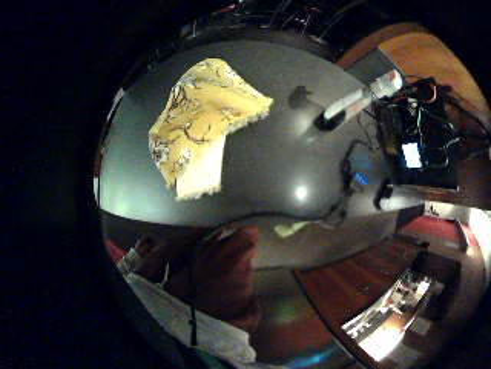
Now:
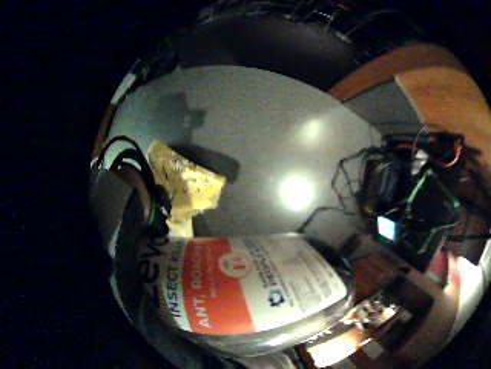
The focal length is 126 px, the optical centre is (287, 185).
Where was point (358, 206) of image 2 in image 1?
[380, 145]
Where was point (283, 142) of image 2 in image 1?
[315, 85]
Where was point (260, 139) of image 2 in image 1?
[299, 81]
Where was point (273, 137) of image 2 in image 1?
[308, 82]
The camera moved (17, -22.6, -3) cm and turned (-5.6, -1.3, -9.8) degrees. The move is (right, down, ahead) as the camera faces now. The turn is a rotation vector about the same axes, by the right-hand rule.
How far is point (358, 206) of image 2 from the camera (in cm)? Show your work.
Same point in image 1: (380, 145)
Lens distortion: too large to triangulate
Depth ≈ 44.8 cm
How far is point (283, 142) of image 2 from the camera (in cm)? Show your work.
Same point in image 1: (315, 85)
Lens distortion: too large to triangulate
Depth ≈ 31.9 cm
